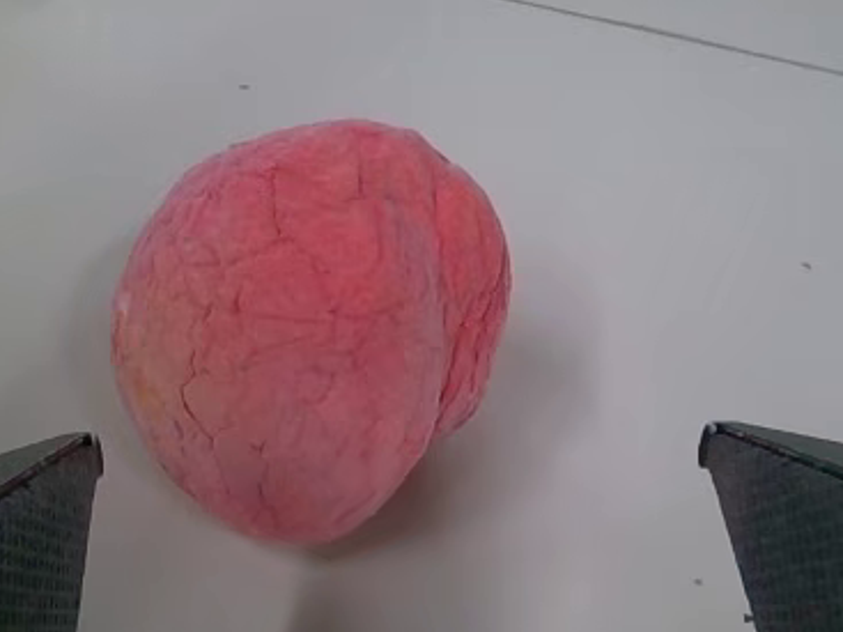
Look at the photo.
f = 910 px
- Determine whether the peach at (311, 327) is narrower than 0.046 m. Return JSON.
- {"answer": false}
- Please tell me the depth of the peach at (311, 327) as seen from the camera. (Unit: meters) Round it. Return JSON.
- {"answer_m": 0.12}
